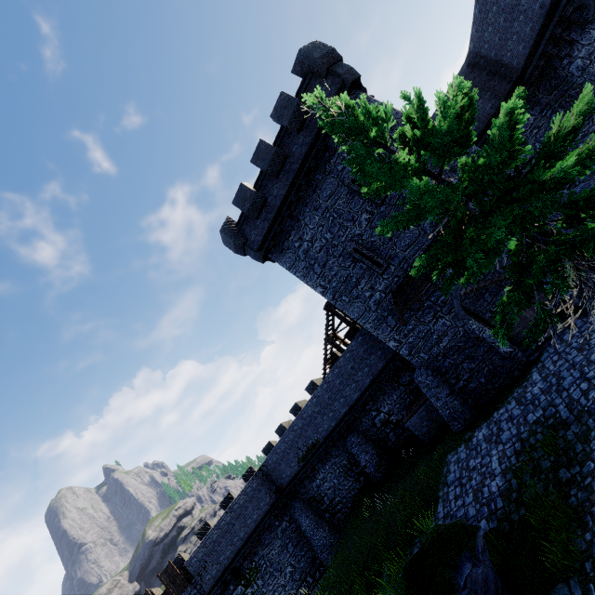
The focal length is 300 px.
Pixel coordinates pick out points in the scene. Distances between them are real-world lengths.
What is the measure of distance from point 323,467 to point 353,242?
17.4 metres

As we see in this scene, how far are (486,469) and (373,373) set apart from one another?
951 cm

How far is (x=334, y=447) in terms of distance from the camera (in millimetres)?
22141

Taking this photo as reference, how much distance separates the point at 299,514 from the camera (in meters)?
23.4

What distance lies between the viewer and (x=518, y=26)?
11148mm

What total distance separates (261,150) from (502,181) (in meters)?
13.5

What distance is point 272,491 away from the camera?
24406mm

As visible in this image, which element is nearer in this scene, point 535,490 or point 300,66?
point 535,490

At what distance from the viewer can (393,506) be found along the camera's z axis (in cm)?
1402

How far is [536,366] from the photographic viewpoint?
1206cm

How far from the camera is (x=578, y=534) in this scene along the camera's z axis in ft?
20.1

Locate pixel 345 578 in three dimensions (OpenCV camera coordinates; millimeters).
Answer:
(2252, 13227, 13992)

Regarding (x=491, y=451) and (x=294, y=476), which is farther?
(x=294, y=476)

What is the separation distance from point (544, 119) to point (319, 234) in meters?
11.9

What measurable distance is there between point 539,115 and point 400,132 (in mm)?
11455

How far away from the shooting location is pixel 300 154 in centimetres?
1595

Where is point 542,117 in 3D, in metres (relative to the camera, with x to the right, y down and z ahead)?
(11.63, -8.54, 14.12)

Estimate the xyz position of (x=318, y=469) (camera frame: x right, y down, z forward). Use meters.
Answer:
(1.63, 13.34, 23.14)

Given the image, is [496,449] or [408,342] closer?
[496,449]

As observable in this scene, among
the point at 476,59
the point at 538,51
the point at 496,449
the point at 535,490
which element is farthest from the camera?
the point at 476,59

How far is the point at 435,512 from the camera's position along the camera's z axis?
1118 centimetres

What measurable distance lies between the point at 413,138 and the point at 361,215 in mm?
8682

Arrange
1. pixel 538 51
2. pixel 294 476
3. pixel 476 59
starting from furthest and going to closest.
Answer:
pixel 294 476
pixel 476 59
pixel 538 51
